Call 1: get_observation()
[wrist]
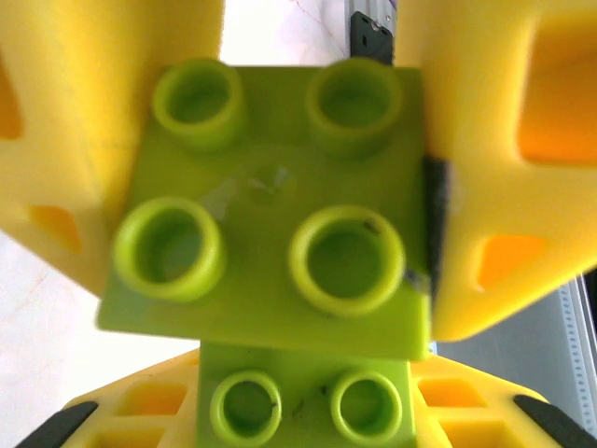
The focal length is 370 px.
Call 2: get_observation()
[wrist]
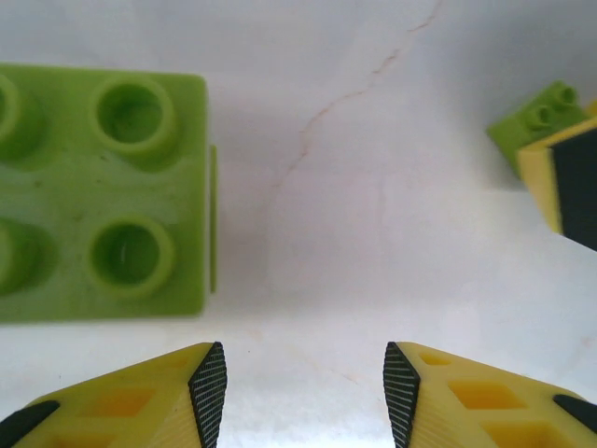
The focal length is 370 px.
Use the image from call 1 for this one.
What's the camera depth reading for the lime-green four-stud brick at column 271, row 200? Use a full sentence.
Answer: The distance from the camera to the lime-green four-stud brick at column 271, row 200 is 39 mm.
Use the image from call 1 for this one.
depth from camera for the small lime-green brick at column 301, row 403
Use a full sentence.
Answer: The small lime-green brick at column 301, row 403 is at a depth of 52 mm.
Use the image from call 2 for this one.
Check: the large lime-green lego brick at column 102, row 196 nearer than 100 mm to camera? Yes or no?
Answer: Yes.
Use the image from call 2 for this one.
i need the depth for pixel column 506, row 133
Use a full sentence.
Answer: Pixel column 506, row 133 has a depth from the camera of 166 mm.
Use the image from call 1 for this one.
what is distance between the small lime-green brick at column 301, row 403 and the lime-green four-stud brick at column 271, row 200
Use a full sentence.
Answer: The 3D distance between the small lime-green brick at column 301, row 403 and the lime-green four-stud brick at column 271, row 200 comes to 31 mm.
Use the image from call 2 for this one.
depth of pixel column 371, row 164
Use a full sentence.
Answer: Relative to the camera, pixel column 371, row 164 sits at a depth of 165 mm.
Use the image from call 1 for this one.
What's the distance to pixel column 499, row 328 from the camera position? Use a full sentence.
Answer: In camera coordinates, pixel column 499, row 328 has a depth of 499 mm.
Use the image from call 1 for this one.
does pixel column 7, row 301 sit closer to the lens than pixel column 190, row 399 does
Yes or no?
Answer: No.
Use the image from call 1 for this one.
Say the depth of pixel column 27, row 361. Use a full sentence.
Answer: Pixel column 27, row 361 has a depth from the camera of 214 mm.
